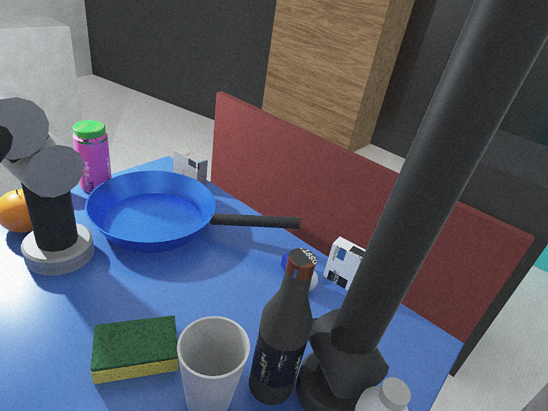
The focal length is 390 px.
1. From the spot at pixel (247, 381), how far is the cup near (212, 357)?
About 6.5 centimetres
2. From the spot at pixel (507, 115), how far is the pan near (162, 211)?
About 222.7 centimetres
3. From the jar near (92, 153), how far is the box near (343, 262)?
About 52.4 centimetres
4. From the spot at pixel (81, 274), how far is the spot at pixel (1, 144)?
About 25.7 centimetres
